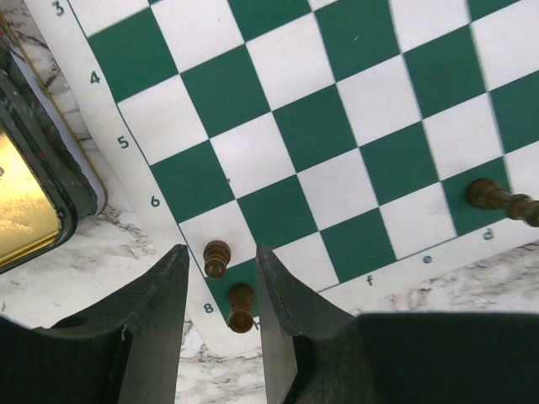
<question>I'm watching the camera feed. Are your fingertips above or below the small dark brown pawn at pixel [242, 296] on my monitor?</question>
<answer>The fingertips appear above the small dark brown pawn at pixel [242, 296] in the image.</answer>
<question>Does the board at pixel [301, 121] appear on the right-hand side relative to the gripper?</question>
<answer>yes</answer>
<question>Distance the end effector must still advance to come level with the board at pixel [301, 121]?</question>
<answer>That'd be 8cm.</answer>
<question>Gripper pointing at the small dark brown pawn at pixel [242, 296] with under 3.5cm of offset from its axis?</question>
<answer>no</answer>
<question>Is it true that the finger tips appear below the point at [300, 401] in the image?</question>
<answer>No.</answer>
